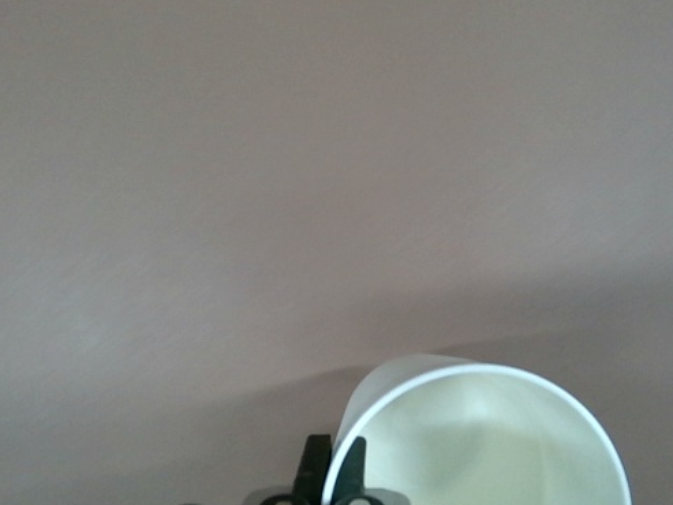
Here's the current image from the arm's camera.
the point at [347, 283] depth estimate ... 236 mm.
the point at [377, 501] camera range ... 120 mm.
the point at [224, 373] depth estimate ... 232 mm.
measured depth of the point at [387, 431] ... 217 mm.
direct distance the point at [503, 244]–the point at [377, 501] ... 149 mm.
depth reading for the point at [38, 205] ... 240 mm.
